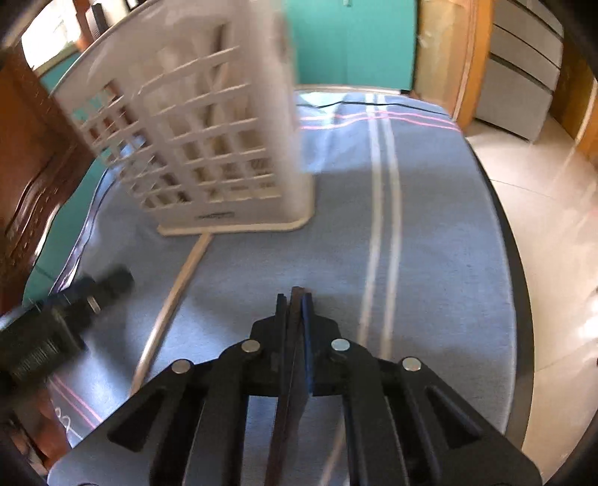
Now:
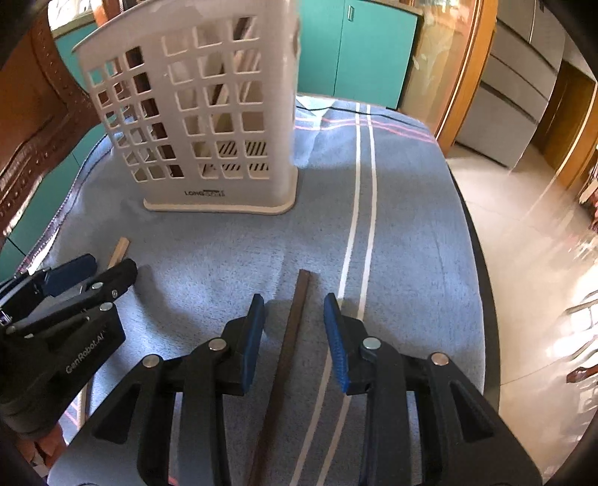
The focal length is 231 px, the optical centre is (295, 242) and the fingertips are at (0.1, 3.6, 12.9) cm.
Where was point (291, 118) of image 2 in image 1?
[291, 127]
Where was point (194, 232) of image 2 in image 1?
[210, 256]
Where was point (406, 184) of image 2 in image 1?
[431, 182]
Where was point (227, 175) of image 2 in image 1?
[234, 197]
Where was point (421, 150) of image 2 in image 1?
[443, 141]
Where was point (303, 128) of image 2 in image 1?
[314, 128]
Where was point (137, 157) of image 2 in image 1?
[141, 188]
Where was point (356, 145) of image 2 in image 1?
[371, 142]
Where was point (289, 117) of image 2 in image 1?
[286, 128]
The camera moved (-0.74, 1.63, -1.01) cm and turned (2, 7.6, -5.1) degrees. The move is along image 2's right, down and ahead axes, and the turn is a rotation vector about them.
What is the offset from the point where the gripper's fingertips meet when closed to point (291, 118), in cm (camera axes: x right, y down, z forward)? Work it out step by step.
Match in image 1: (291, 127)
Lens distortion: too large to triangulate
Depth by eye ≈ 11.7 cm
Right of the camera ≈ -0.3 cm
Down from the camera ≈ -7.0 cm
From the fingertips = (right, down, depth) - fingertips = (-0.3, -7.0, 11.7) - (0.1, 3.6, 12.9) = (-0.4, -10.6, -1.2) cm
Would closing now pinch that exact spot? no
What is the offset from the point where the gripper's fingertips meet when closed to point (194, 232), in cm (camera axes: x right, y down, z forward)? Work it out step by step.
Match in image 1: (210, 256)
Lens distortion: small
Without the rotation = (210, 256) rotated by (-2, -7.6, 5.1) degrees = (172, 256)
Disparity in y = 256 - 232 = 24 px
Pixels from centre = 256 - 242 = 14 px
Depth = (focal length · move down - pixels from centre · move ahead) / disparity = (231 · 1.63 - 14 · (-1.01)) / 24 = (376.53 - (-14.14)) / 24 = 390.67 / 24 = 16.3 cm
Right of the camera ≈ -7.6 cm
Down from the camera ≈ -0.8 cm
From the fingertips = (right, down, depth) - fingertips = (-7.6, -0.8, 16.3) - (0.1, 3.6, 12.9) = (-7.7, -4.4, 3.4) cm
Would closing now pinch that exact spot? no
